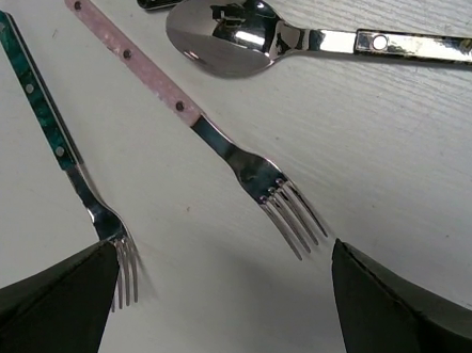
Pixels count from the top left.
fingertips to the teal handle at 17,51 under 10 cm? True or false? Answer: False.
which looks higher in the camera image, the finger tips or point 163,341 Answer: The finger tips.
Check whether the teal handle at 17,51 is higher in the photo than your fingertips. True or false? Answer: True.
